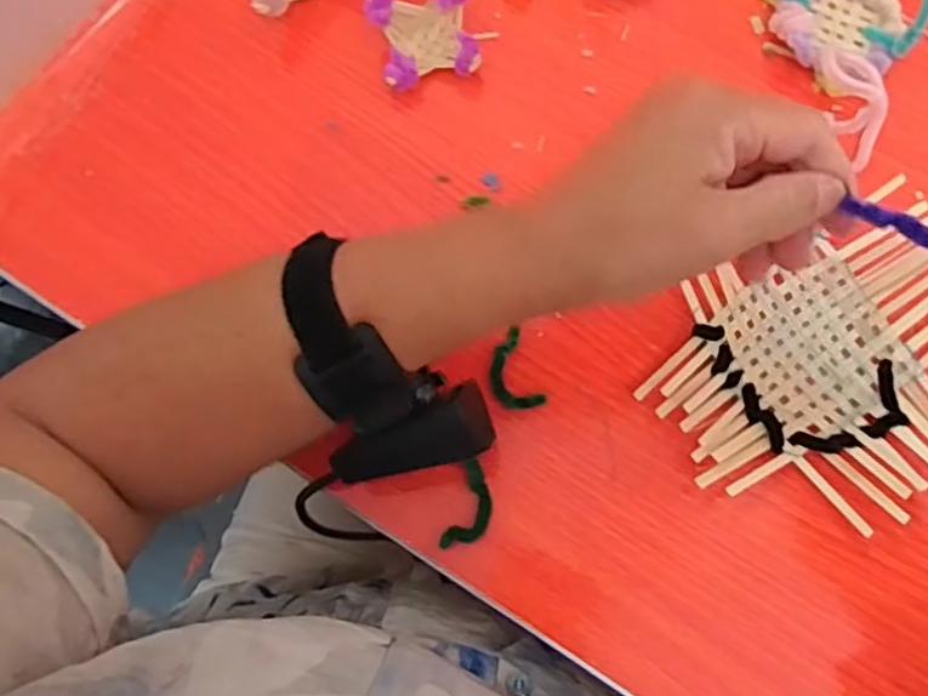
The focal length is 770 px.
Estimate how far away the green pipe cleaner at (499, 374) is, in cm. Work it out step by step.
Edges: (507, 331), (538, 408)
Real size ≈ 4.2 cm
Size in the image = √((538 − 507)² + (408 − 331)²) = 83 px
Depth = focal length × real size ÷ size in the image = 770 × 4.2 ÷ 83 = 39.0 cm
